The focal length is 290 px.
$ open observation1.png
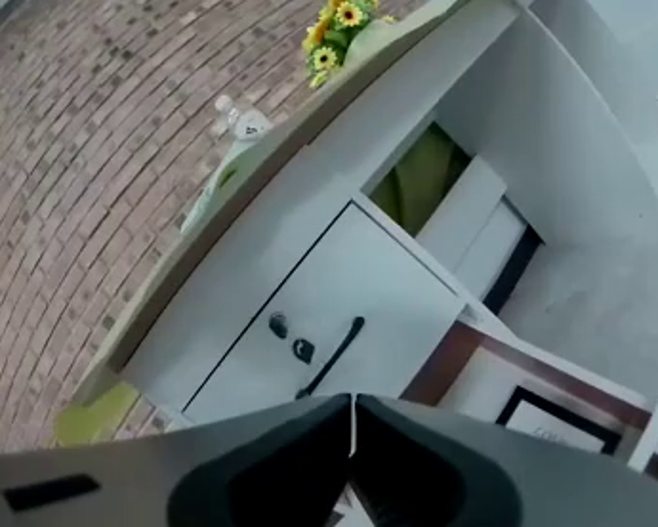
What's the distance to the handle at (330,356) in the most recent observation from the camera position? About 30.7 cm.
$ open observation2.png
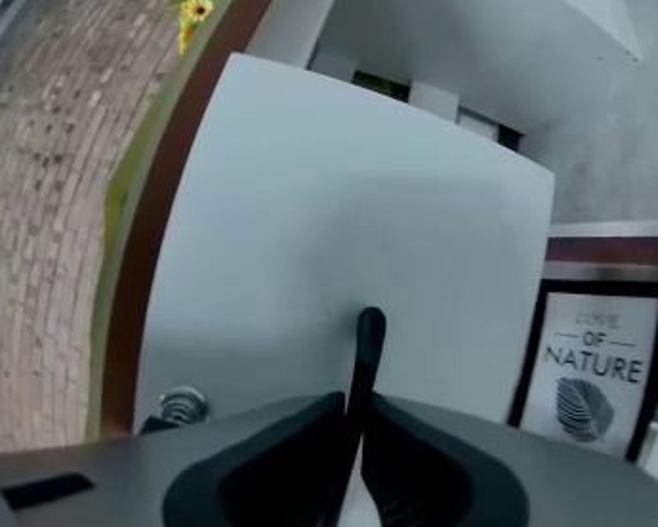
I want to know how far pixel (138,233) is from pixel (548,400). About 43.8 cm.
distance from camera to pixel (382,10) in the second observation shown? About 51.7 cm.
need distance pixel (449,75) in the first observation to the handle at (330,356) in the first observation About 40.7 cm.
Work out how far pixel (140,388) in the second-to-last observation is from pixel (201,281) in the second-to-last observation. About 14.2 cm.
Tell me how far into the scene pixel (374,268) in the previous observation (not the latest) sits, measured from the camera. About 31.5 cm.
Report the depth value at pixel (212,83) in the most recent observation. About 26.5 cm.
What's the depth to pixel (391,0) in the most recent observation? About 48.3 cm.
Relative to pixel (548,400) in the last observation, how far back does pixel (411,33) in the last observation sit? About 31.2 cm.
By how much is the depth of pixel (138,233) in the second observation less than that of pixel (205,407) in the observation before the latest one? 6.2 cm.
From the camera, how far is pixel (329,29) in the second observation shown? About 61.4 cm.
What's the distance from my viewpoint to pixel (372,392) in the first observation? About 31.3 cm.
